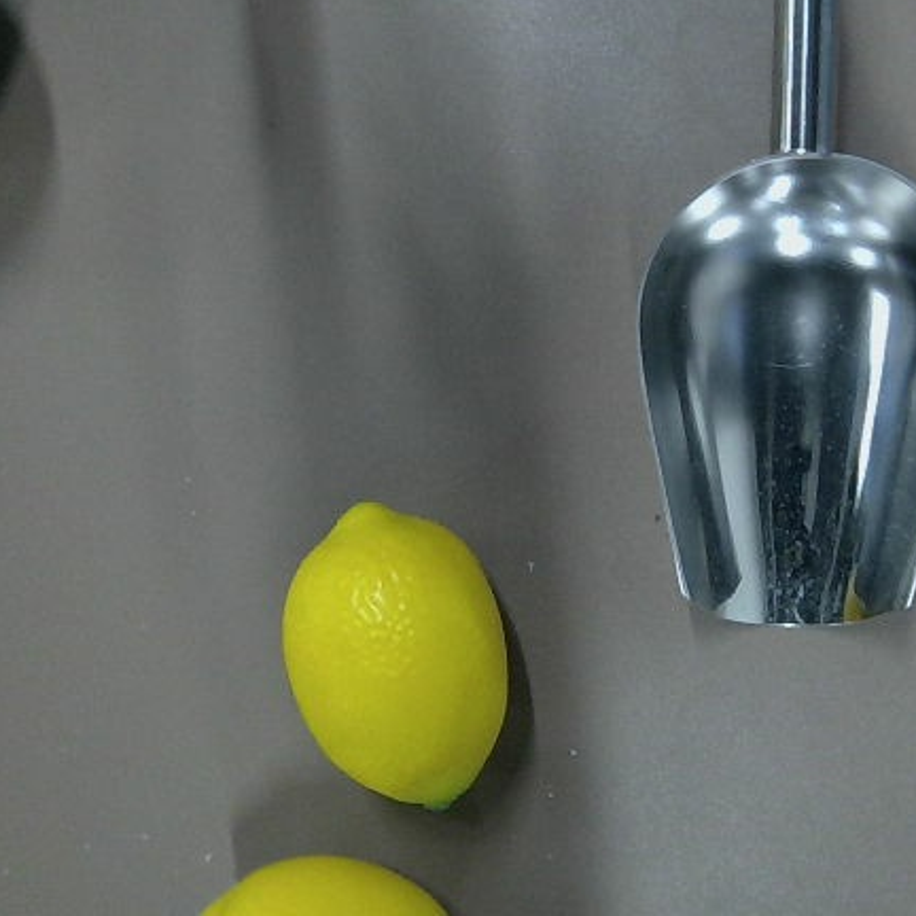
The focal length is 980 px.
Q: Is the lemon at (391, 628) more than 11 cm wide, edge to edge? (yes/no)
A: No
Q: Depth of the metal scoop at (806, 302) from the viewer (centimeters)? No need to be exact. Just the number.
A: 28
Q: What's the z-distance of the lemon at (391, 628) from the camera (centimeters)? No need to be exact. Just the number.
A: 28
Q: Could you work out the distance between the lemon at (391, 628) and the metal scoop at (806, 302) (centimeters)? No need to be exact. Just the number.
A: 15
